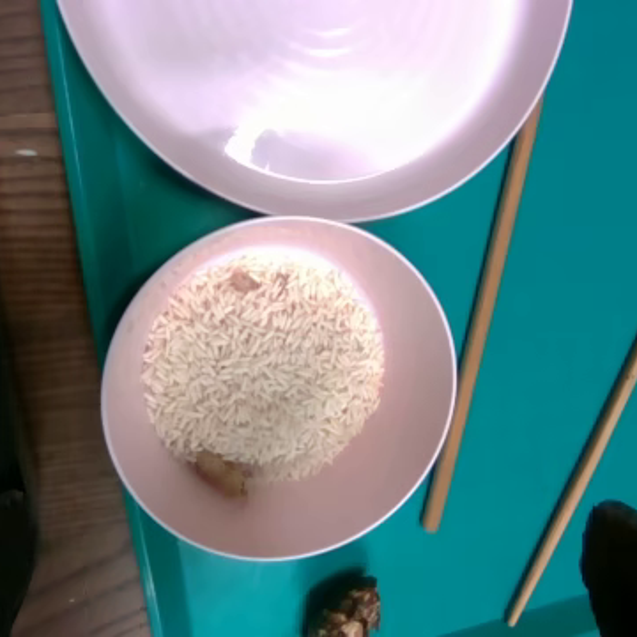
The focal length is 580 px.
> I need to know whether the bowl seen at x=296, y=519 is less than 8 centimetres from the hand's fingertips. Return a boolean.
false
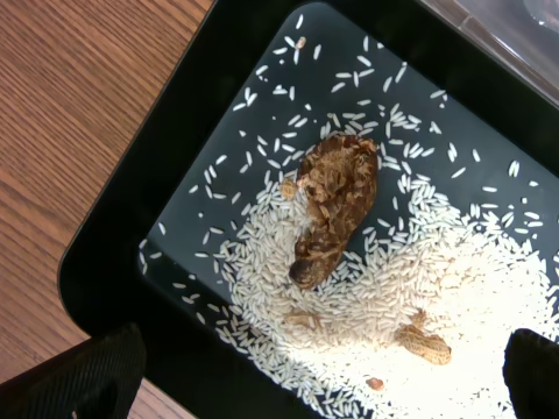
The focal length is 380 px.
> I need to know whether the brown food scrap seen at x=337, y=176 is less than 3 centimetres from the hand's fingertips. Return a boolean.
false
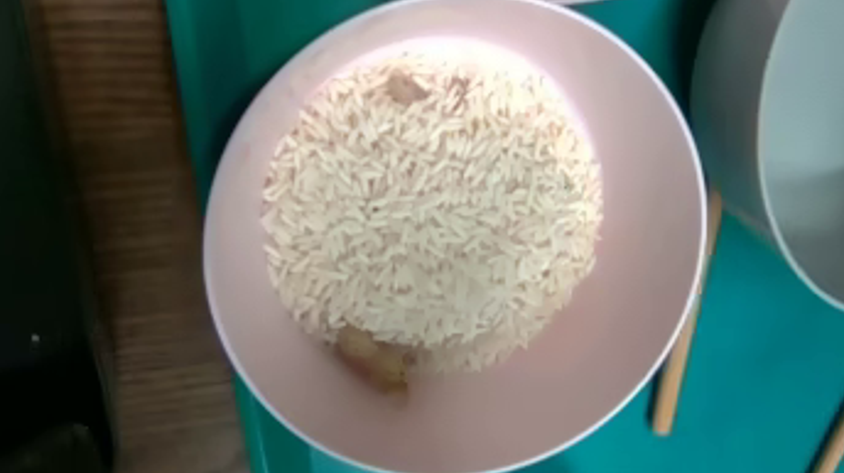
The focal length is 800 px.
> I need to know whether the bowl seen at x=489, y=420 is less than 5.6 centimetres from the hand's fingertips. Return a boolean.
false
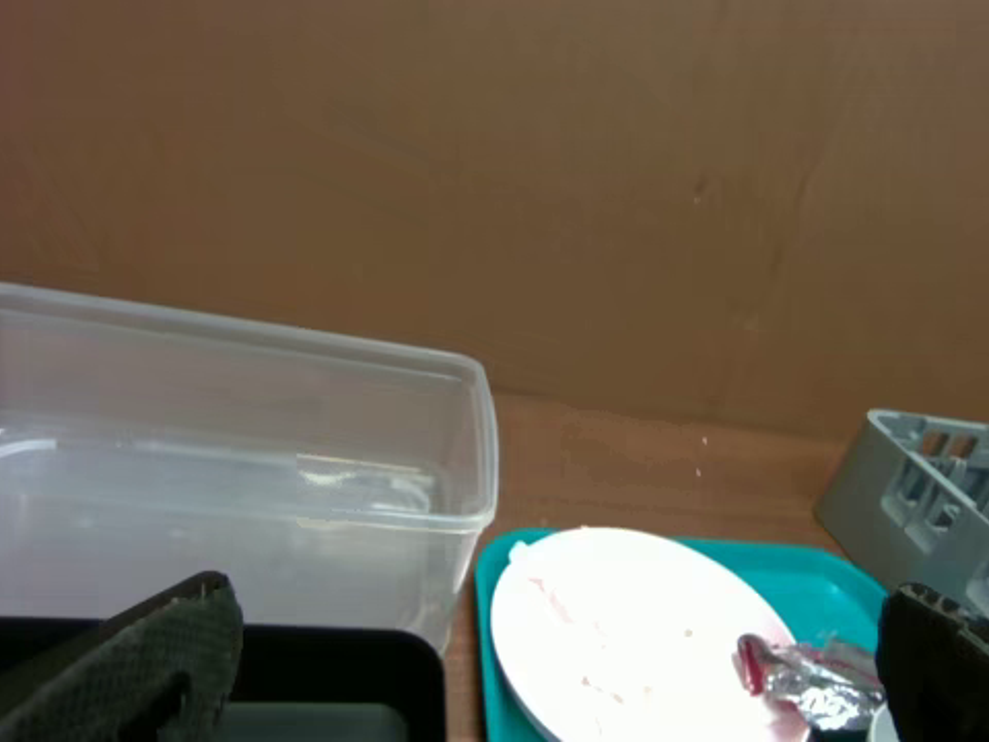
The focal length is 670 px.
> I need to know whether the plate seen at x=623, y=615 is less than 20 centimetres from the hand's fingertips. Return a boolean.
false
